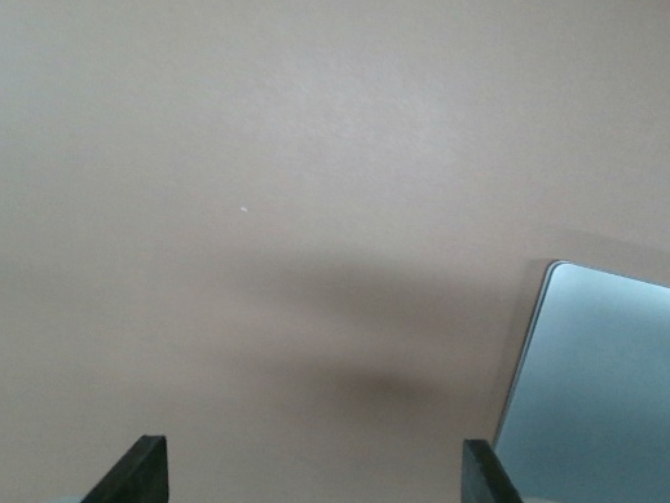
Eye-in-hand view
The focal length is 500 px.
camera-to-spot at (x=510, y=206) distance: 35.5 centimeters
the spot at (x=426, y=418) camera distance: 37.8 centimeters
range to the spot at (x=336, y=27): 35.1 centimeters
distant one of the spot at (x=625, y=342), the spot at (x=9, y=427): the spot at (x=9, y=427)
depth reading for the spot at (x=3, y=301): 39.7 centimeters
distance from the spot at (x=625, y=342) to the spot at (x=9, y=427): 48.4 centimeters
